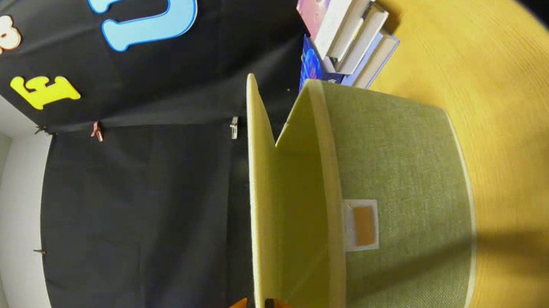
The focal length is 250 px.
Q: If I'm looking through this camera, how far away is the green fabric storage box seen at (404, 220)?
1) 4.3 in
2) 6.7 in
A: 2
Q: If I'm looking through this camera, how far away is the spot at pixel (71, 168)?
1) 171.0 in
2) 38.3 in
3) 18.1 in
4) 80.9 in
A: 2
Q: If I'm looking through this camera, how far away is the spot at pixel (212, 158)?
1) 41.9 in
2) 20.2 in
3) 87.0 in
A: 1
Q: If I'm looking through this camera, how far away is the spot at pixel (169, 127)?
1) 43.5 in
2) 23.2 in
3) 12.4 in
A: 1
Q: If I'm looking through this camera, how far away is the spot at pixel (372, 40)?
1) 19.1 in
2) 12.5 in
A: 2
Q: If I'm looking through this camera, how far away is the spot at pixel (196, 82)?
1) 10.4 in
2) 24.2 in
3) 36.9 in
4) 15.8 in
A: 3
